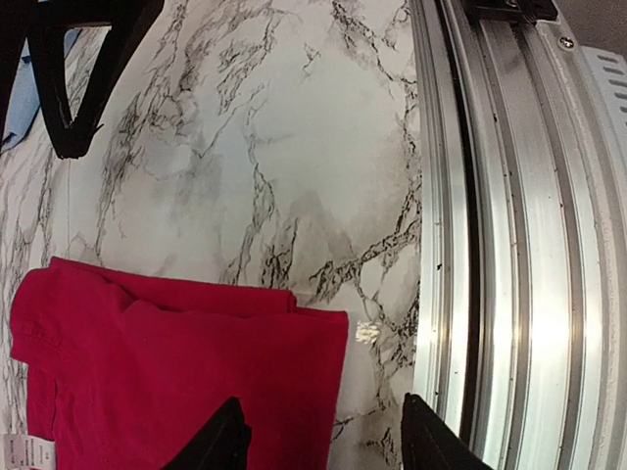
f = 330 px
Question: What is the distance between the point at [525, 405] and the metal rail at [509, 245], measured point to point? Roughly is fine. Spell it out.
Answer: seven centimetres

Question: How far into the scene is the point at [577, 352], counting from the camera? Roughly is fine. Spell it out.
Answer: eleven centimetres

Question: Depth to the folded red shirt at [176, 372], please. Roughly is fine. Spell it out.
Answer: thirteen centimetres

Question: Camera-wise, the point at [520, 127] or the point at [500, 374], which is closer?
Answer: the point at [500, 374]

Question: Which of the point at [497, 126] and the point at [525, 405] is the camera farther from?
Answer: the point at [497, 126]

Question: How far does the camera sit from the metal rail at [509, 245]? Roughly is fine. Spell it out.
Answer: thirteen centimetres

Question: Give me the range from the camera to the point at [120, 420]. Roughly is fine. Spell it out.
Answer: thirteen centimetres

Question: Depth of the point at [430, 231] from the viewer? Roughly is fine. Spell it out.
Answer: fourteen centimetres

